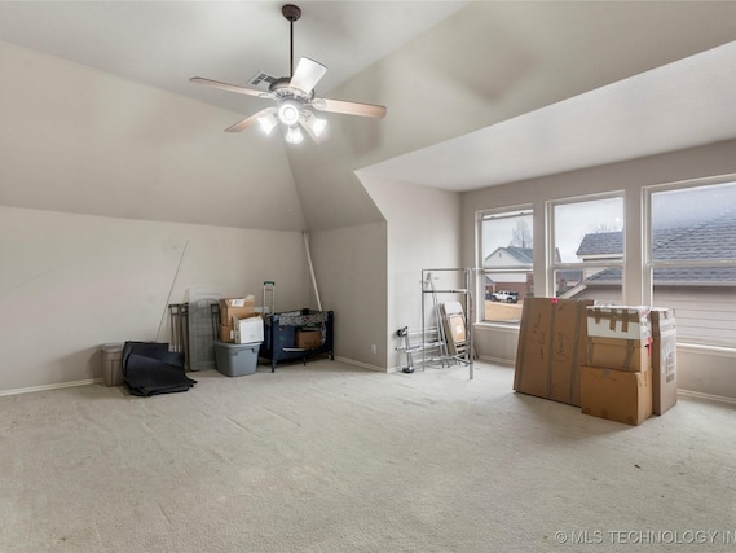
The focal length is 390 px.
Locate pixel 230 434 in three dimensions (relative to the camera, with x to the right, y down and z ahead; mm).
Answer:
(-1136, 1309, 3272)

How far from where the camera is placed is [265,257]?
6411mm

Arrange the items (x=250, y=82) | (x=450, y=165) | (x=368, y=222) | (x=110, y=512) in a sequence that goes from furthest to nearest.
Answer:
(x=368, y=222) → (x=450, y=165) → (x=250, y=82) → (x=110, y=512)

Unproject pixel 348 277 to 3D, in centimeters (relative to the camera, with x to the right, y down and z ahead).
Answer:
(-29, 2, 590)

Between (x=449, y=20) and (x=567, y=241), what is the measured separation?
333 cm

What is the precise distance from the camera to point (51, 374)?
4.68 m

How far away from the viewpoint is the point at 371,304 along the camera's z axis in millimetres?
5469

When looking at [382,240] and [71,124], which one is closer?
[71,124]

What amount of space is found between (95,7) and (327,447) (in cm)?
362

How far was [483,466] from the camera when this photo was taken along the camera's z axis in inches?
104

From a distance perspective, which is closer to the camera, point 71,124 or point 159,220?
point 71,124

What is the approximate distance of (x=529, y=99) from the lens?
2.98 m

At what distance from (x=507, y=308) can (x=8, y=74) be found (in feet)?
20.0

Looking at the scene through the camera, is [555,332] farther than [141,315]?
No

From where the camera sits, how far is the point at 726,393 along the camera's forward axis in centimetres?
379

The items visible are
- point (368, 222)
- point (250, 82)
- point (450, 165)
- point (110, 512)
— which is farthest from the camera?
point (368, 222)

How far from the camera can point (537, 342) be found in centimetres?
428

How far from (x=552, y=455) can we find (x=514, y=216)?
369 cm

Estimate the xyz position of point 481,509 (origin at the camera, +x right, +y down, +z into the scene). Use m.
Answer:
(0.64, 1.31, 2.18)

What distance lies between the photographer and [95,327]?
16.3 ft

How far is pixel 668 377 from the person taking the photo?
143 inches

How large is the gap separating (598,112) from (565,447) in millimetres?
2645

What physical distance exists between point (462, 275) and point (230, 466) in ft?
14.9
